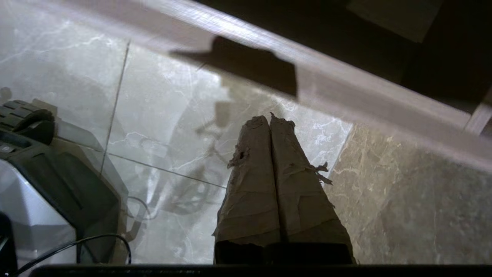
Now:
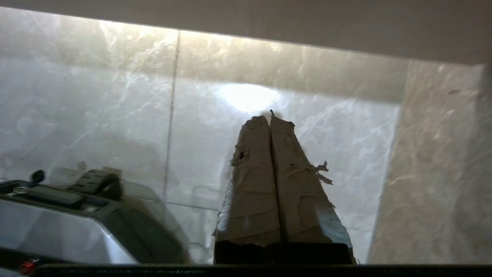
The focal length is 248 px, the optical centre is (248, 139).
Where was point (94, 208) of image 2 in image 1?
[11, 148]
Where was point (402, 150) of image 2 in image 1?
[356, 144]
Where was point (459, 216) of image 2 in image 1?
[387, 216]
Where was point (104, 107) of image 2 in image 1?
[40, 28]
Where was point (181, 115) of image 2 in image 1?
[137, 61]
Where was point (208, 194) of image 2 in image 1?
[156, 152]
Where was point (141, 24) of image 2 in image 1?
out of view
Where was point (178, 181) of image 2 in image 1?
[124, 132]
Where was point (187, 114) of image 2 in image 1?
[144, 60]
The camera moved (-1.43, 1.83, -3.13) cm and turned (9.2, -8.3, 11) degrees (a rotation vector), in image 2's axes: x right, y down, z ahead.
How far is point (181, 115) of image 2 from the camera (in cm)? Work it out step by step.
Match in image 1: (137, 61)
Lens distortion: small
Corrected for the turn = (137, 61) rotated by (-9.2, 8.3, -11) degrees = (172, 123)
Disparity in x = 172 − 181 = -9 px, too small to triangulate
Estimated depth ≈ 58.5 cm
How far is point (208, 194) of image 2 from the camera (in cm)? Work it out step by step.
Match in image 1: (156, 152)
Lens distortion: small
Corrected for the turn = (156, 152) rotated by (-9.2, 8.3, -11) degrees = (201, 205)
Disparity in y = 205 − 194 = 11 px
Pixels from centre = 205 − 139 = 66 px
Depth = (focal length × move down − pixels from centre × move ahead) / disparity = (248 × 1.83 − 66 × (-3.13)) / 11 = (453.84 − (-206.58)) / 11 = 660.42 / 11 = 60.0 cm
